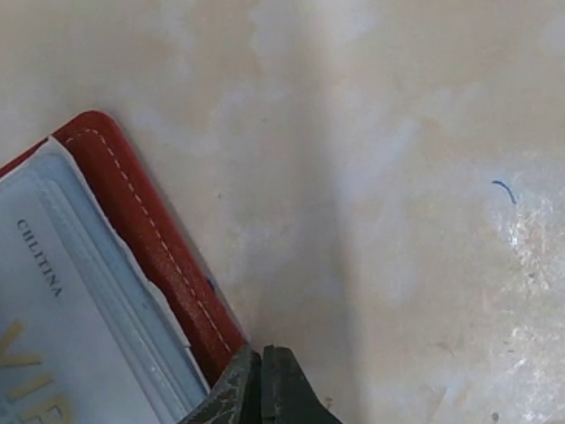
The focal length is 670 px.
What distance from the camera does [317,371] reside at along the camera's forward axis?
0.150 m

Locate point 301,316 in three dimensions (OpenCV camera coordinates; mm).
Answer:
(4, 24, 150)

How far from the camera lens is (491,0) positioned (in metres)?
0.142

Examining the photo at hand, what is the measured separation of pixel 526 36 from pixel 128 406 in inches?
4.51

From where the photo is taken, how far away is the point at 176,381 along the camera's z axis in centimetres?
14.2

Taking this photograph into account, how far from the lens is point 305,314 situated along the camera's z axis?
150mm

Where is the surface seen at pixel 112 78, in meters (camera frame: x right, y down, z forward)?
(-0.038, -0.029, 0.152)

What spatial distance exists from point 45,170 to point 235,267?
0.046 metres

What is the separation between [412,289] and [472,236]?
0.017 metres

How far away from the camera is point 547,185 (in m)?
0.143

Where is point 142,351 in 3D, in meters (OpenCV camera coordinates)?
(-0.030, 0.030, 0.141)

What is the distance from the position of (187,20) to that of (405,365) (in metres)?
0.090

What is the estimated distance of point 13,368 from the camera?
0.144 metres

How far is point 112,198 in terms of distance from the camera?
148mm

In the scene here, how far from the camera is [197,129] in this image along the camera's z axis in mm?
150

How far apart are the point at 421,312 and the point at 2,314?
3.61 inches

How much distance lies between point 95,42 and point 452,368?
107 mm

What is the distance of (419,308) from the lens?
147mm
